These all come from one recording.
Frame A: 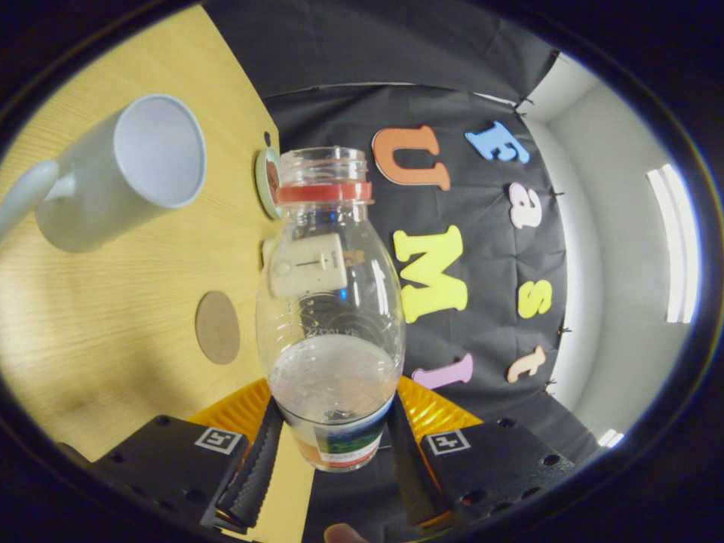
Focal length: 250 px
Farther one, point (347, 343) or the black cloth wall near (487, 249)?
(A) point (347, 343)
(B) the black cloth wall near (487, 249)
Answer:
B
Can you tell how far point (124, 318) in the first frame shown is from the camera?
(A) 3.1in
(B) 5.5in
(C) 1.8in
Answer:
B
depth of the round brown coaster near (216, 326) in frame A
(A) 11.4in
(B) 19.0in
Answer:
A
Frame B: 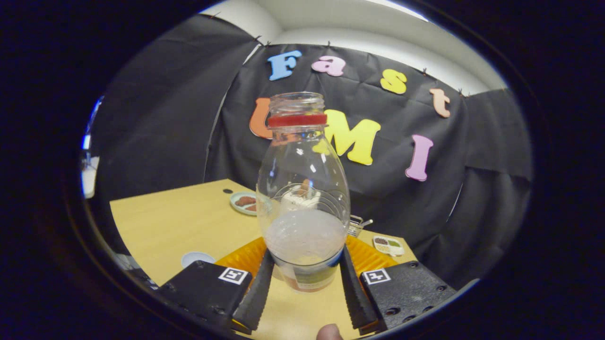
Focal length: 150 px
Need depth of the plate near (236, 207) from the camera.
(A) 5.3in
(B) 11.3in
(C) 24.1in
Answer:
C
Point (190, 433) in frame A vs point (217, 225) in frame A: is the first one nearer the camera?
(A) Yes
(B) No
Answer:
A
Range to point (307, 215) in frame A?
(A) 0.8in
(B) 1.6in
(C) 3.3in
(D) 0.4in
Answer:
C
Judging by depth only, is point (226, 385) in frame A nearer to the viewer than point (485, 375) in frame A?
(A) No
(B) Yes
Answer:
B
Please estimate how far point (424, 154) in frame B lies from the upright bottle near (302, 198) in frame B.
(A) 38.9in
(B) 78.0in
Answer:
A
